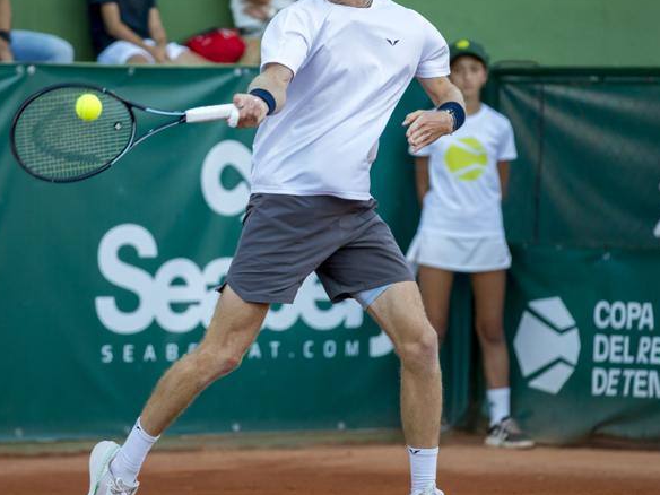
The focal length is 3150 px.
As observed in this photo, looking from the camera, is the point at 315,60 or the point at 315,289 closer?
the point at 315,60

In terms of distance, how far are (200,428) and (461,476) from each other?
2.15 metres

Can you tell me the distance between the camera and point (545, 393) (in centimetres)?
1777

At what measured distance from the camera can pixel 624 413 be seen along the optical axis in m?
17.4

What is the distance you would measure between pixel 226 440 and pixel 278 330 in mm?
688

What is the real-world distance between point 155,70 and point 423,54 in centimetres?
573

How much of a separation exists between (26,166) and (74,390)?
574cm

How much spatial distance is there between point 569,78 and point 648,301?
5.03 ft

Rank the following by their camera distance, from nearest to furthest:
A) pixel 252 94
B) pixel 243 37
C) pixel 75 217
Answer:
pixel 252 94 → pixel 75 217 → pixel 243 37

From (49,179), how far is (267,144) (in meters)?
0.78

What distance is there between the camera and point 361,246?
11087 mm

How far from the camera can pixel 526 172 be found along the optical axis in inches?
728

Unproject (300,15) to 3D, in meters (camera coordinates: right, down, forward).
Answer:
(-0.10, -0.78, 10.62)

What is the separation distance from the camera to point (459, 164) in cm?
1756

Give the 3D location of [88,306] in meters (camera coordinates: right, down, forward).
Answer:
(-1.28, 0.31, 16.67)

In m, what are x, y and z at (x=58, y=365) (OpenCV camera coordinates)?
(-1.43, 0.62, 16.59)

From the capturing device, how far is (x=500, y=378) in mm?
17748

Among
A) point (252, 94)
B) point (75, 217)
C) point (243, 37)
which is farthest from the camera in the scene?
point (243, 37)

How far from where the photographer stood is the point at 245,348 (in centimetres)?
1085

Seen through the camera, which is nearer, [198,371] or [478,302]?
[198,371]

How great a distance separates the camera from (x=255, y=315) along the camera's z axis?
10830 mm

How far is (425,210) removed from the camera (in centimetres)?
1777
